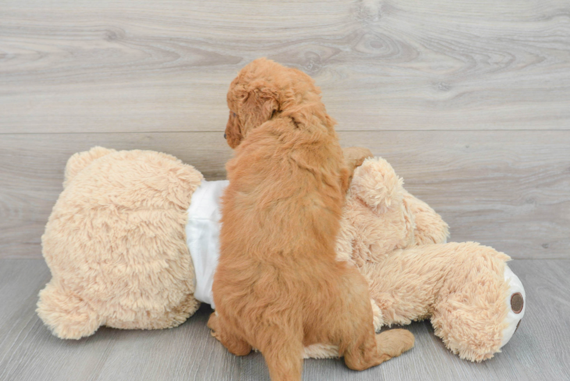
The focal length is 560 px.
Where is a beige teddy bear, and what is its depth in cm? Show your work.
Location: (173, 255)
Endpoints: (44, 234), (519, 283)
Apparent size = sqrt((519 - 44)^2 + (283 - 234)^2) = 478 px
True size ≈ 68.0 cm
Depth = focal length * true size / apparent size = 560 * 68.0 / 478 = 79.7 cm
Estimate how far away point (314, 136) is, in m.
0.69
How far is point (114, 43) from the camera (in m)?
0.89
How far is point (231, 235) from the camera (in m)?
0.69
